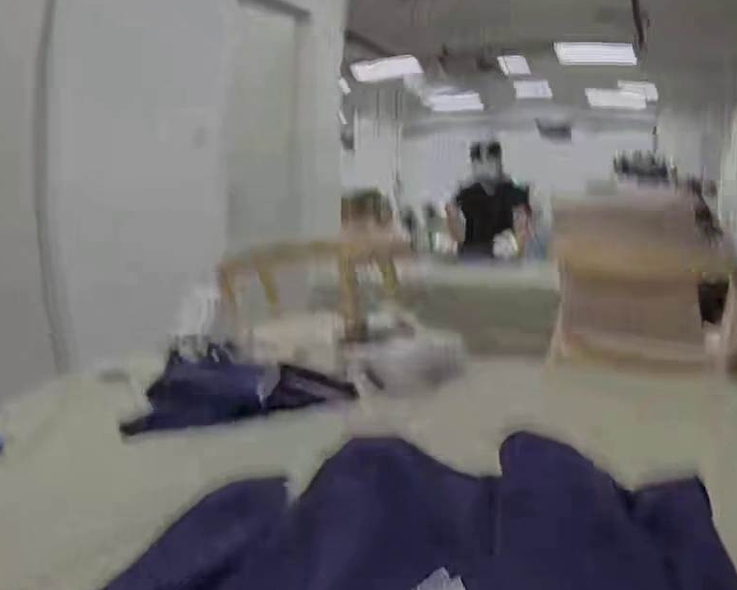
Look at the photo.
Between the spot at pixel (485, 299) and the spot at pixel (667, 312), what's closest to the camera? The spot at pixel (667, 312).
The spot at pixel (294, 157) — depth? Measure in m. The spot at pixel (294, 157) sits about 3.90 metres away.
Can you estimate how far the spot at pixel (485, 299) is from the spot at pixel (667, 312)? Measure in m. approx 0.96 metres
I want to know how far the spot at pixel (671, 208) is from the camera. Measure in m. About 1.13 metres.
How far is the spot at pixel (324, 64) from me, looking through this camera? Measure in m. 3.98 metres, roughly.
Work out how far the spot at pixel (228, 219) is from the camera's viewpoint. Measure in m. It's roughly 3.33 metres from the lens.
